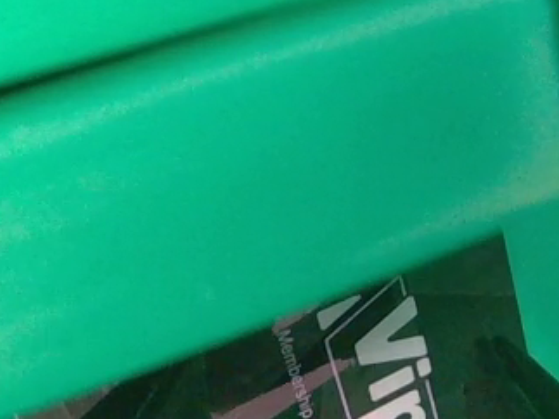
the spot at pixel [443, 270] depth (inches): 4.2
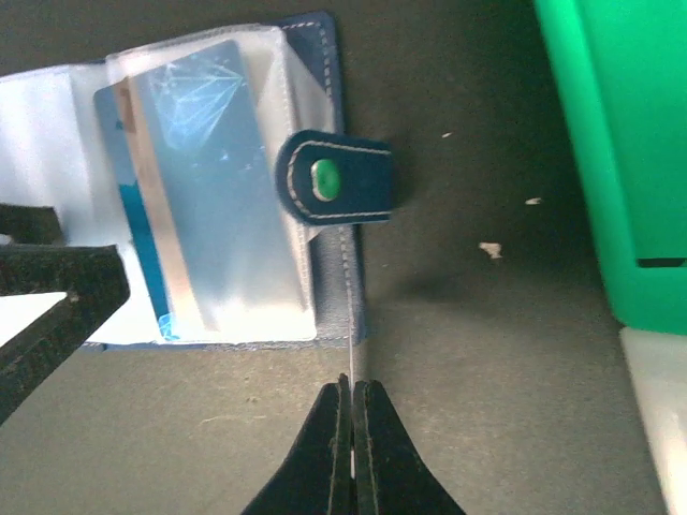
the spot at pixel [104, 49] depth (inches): 5.7
